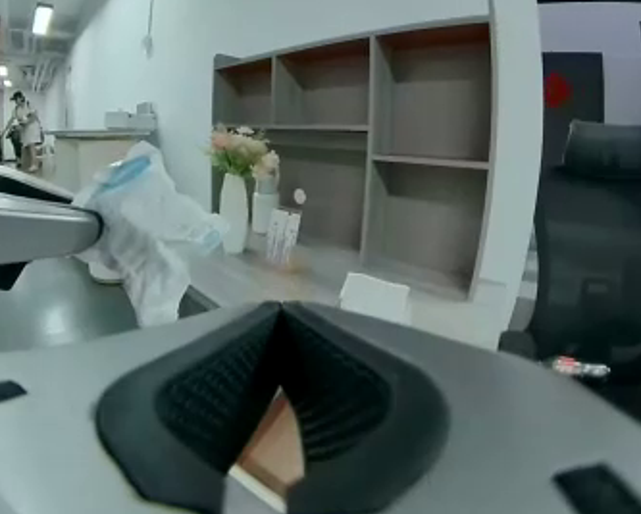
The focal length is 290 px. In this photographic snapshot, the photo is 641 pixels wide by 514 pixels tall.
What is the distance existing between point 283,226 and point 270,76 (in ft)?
1.752

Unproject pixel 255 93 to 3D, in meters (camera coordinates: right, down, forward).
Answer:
(-0.223, -0.560, 0.879)

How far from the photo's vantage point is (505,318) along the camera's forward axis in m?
0.676

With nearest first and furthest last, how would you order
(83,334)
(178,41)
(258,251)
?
(258,251) < (83,334) < (178,41)

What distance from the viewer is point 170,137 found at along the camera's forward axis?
1.349 meters

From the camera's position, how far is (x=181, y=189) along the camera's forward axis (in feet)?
4.552

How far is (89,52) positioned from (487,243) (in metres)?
4.229

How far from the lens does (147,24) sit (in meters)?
1.276

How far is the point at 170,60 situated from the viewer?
1193mm

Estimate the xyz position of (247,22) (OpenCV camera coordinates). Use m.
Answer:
(-0.261, -0.860, 0.820)

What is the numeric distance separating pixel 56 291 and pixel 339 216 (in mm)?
1398

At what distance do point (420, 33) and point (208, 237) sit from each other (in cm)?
59.9

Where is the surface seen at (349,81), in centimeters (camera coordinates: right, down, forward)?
(9.0, -46.5, 69.1)

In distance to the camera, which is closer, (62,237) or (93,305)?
(62,237)

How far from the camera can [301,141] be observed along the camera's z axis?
85.0 centimetres

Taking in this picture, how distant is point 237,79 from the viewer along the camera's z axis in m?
0.885

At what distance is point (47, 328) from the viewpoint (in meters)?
0.927

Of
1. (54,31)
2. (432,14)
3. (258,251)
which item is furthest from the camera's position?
(54,31)

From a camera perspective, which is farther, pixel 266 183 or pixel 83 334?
pixel 83 334

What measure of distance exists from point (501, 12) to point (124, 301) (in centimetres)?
168.5

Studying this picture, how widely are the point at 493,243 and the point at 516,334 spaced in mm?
214

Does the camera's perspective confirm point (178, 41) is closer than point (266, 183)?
No

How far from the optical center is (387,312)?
47.2cm
